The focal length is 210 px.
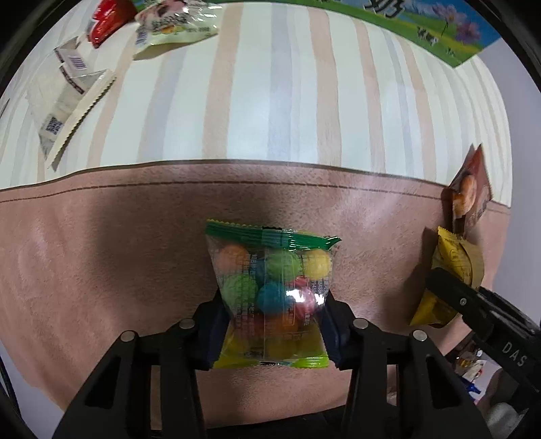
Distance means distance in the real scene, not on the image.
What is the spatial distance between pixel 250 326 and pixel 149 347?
0.046 meters

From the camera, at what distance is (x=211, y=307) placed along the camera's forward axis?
8.6 centimetres

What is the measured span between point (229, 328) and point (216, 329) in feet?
0.036

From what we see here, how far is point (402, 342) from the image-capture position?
6.4cm

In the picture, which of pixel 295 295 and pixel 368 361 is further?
pixel 295 295

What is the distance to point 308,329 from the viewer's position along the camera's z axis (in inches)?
3.44

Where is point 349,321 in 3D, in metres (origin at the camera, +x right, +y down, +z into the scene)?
(0.032, 0.040, 0.079)

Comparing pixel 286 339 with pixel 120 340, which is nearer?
pixel 120 340

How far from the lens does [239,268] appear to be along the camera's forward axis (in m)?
0.089

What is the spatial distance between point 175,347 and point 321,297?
0.215 ft

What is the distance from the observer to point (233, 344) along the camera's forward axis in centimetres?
8.4

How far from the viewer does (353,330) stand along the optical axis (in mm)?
72

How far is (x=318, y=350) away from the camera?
0.283 ft

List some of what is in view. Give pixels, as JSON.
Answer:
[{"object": "white packet", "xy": [68, 101]}, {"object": "pink suede-like mat", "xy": [101, 270]}, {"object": "striped cloth", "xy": [270, 84]}]

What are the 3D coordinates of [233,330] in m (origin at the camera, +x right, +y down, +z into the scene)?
(-0.019, 0.047, 0.085)

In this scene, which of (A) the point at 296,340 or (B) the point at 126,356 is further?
(A) the point at 296,340

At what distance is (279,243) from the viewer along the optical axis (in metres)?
0.093
